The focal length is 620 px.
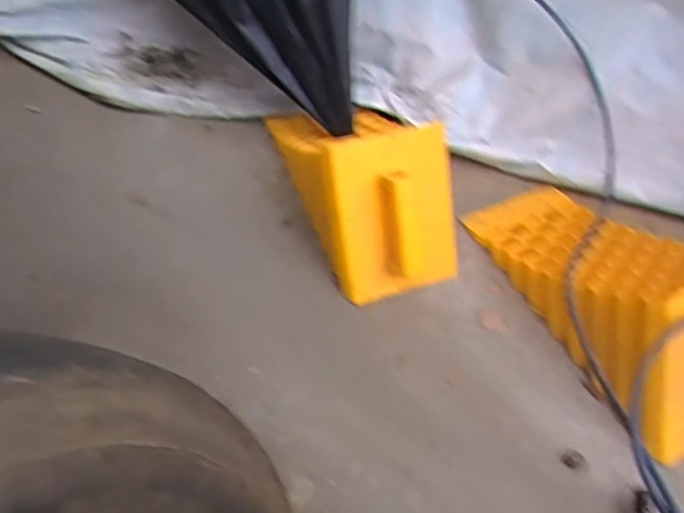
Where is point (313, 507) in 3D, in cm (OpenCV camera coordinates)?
(-3.6, 30.9, 75.8)

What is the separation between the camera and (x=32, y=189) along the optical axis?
3.423 ft

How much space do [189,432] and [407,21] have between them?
3.207 feet

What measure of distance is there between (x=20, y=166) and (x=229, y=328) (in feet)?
1.657

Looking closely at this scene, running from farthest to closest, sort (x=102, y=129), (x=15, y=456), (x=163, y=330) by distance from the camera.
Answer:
(x=102, y=129) → (x=163, y=330) → (x=15, y=456)

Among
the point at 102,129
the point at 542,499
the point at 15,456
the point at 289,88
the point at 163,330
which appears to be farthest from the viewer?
the point at 102,129

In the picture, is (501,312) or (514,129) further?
(514,129)

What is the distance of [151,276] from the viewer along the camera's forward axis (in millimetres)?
971

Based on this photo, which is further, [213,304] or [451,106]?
[451,106]

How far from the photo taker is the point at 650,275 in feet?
2.714

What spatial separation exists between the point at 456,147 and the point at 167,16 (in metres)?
0.656

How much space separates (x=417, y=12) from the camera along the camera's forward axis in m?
1.141

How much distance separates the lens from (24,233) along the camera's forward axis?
3.304ft

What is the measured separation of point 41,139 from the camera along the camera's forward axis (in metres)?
1.107

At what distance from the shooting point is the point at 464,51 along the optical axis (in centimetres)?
116.8

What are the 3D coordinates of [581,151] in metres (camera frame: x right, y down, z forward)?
(0.442, -0.194, 1.145)

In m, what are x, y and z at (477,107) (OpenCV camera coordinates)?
(0.260, -0.287, 1.190)

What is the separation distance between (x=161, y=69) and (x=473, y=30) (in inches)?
24.51

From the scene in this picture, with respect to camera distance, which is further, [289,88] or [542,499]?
[289,88]

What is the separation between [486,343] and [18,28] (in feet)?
3.539

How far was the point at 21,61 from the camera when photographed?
120.7 cm

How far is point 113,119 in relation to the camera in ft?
3.788

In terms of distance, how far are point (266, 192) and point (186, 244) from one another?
0.540 feet
